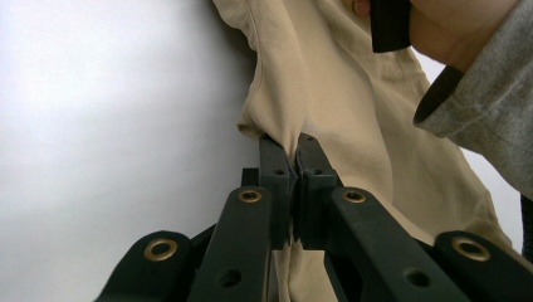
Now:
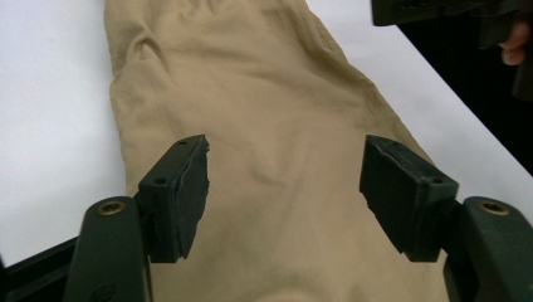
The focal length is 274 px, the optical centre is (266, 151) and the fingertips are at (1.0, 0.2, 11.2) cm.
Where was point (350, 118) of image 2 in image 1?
[379, 71]
